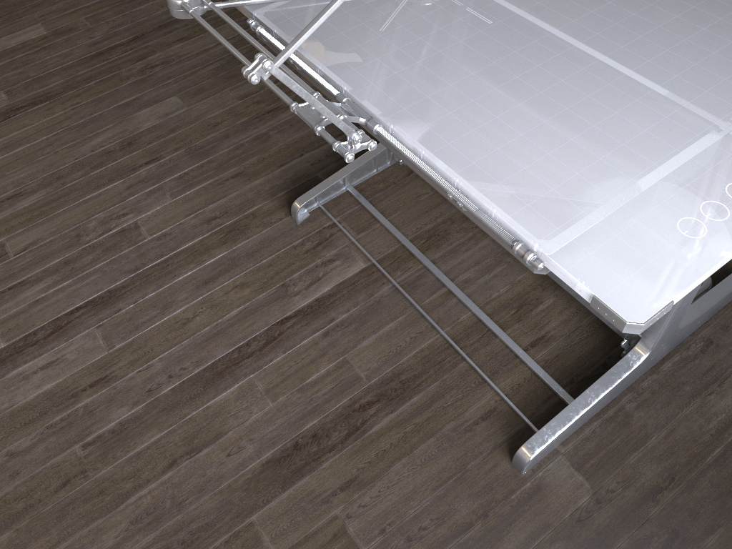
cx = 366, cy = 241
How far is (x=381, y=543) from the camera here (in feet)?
4.72

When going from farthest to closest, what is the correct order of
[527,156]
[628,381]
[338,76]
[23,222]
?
[23,222], [628,381], [338,76], [527,156]

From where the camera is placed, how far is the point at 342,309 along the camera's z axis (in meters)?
1.85

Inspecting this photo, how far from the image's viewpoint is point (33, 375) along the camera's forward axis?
5.90ft

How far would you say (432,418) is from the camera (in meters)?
1.62

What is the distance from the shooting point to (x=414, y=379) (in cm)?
169

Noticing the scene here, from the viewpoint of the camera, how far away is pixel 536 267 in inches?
37.0

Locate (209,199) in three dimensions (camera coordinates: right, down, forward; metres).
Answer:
(-0.54, -0.14, 2.19)

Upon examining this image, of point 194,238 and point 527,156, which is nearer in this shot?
point 527,156

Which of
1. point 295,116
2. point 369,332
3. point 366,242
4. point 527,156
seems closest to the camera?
point 527,156

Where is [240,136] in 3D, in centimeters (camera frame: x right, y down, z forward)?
(-47, -39, 239)

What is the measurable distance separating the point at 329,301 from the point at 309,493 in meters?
0.56

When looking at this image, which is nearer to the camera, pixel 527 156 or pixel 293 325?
pixel 527 156

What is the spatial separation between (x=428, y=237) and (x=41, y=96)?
5.89 ft

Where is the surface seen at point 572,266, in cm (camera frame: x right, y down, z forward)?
(30, 4, 93)

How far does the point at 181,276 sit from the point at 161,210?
31cm

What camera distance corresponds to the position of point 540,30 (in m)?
1.33

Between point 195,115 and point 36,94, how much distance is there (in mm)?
753

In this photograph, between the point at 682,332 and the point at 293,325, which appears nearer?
the point at 682,332

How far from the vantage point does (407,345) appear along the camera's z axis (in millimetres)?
1761

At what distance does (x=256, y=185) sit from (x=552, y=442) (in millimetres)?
1284

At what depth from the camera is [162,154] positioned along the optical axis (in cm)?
236

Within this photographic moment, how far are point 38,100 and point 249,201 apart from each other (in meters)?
1.17
